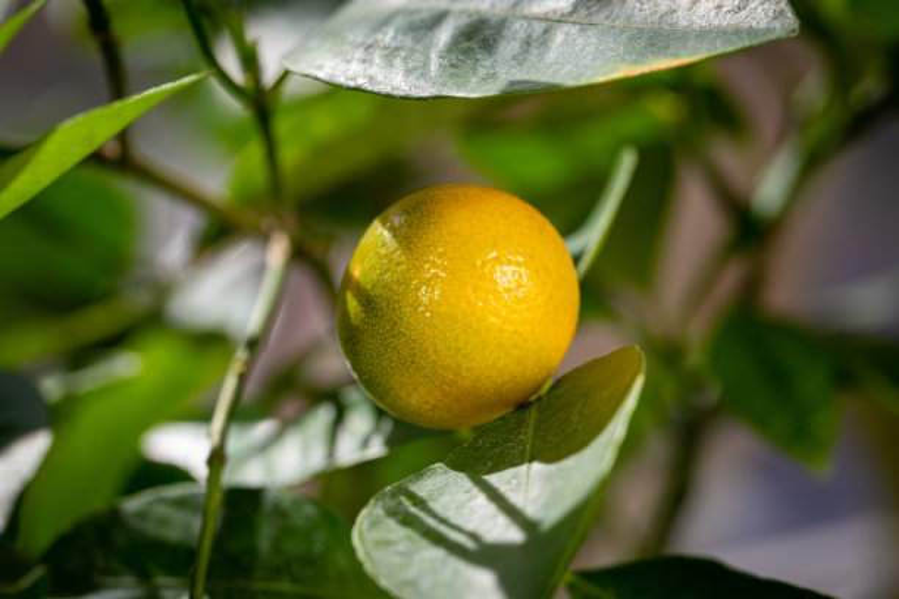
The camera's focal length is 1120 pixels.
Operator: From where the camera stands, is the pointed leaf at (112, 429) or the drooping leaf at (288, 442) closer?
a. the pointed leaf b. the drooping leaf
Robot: b
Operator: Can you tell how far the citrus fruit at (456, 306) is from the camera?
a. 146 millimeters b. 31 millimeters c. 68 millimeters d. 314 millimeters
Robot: a
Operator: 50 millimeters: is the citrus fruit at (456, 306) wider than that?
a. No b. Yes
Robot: a
